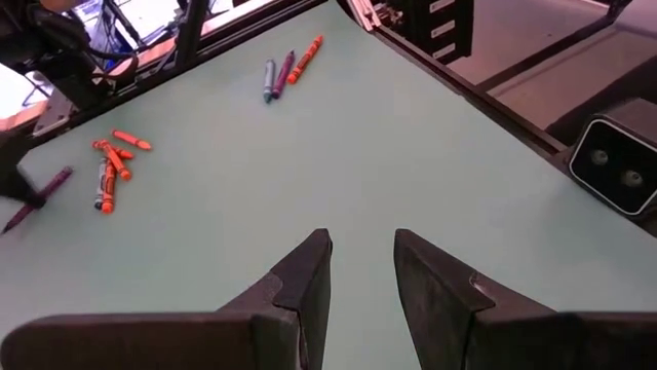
Q: Would packing the teal-tipped crayon near (x=270, y=67) away shrink the tally of items right of the gripper in the camera's view?
A: No.
Q: Hand placement for shoving the teal-tipped crayon near (x=270, y=67) toward the gripper: left or right side of it, from the camera's view?
A: Left.
